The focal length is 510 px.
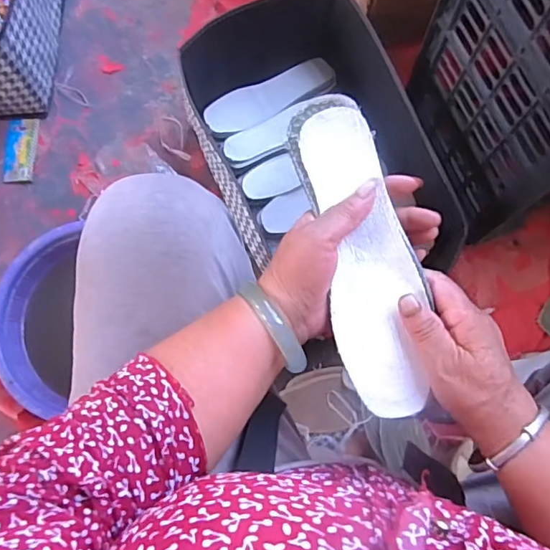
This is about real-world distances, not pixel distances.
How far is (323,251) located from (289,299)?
0.133 feet

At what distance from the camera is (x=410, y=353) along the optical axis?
0.361 metres

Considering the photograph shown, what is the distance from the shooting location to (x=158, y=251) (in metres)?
0.367

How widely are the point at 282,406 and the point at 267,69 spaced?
2.068 feet

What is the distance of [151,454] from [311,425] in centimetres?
50.5

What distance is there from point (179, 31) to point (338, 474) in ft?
2.841

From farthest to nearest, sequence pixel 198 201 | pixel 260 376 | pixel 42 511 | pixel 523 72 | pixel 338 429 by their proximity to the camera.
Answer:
pixel 338 429 → pixel 523 72 → pixel 198 201 → pixel 260 376 → pixel 42 511

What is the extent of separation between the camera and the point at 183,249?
0.373m

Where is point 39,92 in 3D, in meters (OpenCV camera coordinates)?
(-0.410, -0.317, 0.869)

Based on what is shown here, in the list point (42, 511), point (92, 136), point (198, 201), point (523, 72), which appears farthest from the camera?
point (92, 136)

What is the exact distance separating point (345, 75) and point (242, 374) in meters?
0.699

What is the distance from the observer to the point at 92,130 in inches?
35.81

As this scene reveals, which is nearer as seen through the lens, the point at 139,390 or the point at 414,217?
the point at 139,390

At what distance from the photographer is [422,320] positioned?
0.349m

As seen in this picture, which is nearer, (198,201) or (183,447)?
(183,447)

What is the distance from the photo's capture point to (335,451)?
776 mm

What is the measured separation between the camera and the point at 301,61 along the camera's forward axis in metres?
0.883

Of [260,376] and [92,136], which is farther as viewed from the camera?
[92,136]

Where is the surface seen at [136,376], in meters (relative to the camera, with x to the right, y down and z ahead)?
(-0.091, 0.067, 0.331)

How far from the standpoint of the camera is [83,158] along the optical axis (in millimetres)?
897

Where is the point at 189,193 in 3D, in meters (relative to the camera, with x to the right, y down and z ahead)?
(-0.067, -0.063, 0.396)

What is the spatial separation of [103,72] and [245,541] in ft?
3.018

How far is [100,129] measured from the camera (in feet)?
2.992
